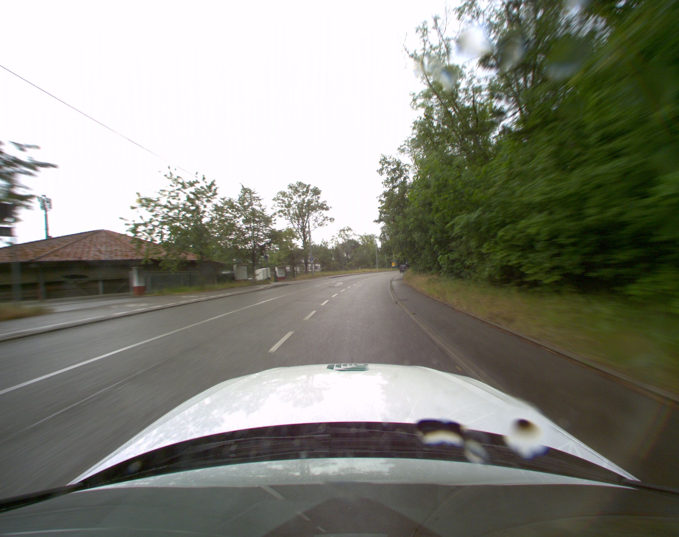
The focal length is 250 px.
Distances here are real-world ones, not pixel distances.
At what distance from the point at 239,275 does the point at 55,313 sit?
1838cm

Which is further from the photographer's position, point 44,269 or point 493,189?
point 44,269

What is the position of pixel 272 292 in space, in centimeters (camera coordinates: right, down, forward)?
(-444, 156, 1564)

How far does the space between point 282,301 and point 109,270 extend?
15876mm

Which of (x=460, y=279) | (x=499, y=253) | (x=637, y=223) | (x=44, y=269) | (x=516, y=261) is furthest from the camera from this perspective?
(x=44, y=269)

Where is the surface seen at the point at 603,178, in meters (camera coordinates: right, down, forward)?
(4.19, -1.41, 4.10)

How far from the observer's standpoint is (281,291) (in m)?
16.5

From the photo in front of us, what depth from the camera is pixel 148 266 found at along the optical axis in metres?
20.0

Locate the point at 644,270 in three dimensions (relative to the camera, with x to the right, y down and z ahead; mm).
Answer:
(5239, 60, 4430)

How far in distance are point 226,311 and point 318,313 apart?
3.26 metres

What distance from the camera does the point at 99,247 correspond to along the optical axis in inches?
792

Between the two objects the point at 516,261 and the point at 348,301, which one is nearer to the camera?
the point at 516,261

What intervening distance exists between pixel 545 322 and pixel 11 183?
42.0 ft

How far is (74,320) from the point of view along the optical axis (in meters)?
7.17

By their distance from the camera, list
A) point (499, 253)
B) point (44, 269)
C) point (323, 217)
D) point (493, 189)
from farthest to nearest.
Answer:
point (323, 217)
point (44, 269)
point (499, 253)
point (493, 189)

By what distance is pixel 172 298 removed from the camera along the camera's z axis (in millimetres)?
12587

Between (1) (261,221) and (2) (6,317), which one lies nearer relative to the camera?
(2) (6,317)

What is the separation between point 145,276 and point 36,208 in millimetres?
10921

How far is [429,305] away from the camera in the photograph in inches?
350

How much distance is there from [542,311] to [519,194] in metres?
2.85

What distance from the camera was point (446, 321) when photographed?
6304mm

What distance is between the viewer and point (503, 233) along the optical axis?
284 inches

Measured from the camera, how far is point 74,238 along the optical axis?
21.6m
